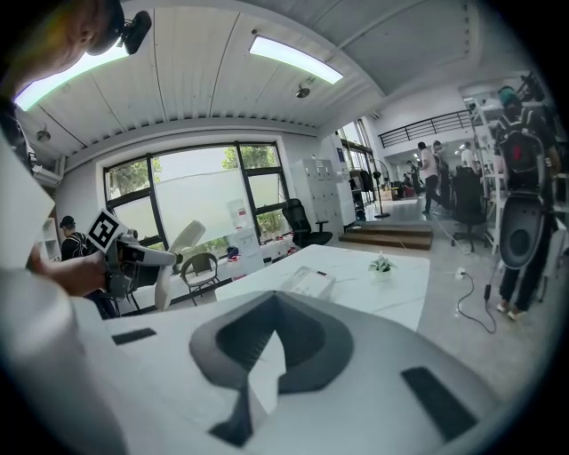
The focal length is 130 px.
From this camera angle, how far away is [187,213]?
6.901 feet

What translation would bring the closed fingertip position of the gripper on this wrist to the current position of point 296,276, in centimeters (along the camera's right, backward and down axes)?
(6.7, -35.9, 12.6)

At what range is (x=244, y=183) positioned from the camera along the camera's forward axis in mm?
2596

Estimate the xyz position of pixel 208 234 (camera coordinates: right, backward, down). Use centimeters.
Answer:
(-130.3, -229.8, 12.9)

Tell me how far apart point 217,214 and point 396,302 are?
8.583 ft

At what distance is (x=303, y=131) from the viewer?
286.0 centimetres

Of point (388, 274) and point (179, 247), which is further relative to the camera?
point (388, 274)

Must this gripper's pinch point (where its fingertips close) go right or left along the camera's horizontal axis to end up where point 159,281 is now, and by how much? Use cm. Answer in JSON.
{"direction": "left", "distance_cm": 22.0}

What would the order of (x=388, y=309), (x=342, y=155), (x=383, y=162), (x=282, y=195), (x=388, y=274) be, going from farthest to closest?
1. (x=383, y=162)
2. (x=342, y=155)
3. (x=282, y=195)
4. (x=388, y=274)
5. (x=388, y=309)

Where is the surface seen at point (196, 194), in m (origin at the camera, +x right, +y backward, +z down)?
(-1.514, -2.177, -0.599)

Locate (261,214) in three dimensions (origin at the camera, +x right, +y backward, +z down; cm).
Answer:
(-38.2, -284.8, -26.8)

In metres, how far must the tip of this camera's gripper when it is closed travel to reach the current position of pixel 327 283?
0.350

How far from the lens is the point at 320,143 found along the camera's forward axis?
3.266 m

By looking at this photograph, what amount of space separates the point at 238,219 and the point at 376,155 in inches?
222.55

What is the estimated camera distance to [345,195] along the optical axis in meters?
3.017

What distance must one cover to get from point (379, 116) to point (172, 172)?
687.3 centimetres

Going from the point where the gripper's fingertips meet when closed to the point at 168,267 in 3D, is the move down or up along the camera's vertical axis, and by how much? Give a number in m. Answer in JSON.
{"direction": "down", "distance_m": 0.028}

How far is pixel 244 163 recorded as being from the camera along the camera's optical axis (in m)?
2.619

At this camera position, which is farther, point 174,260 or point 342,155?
point 342,155

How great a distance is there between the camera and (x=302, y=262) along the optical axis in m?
0.718

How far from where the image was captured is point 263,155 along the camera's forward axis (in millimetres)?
2822

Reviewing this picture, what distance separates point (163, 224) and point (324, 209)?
9.961ft

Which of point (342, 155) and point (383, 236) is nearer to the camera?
point (383, 236)

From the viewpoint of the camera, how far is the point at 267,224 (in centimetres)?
291.3

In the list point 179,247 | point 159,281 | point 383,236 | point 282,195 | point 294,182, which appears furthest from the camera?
point 282,195

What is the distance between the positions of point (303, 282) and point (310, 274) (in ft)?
0.139

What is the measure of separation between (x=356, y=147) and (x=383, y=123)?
1.450 metres
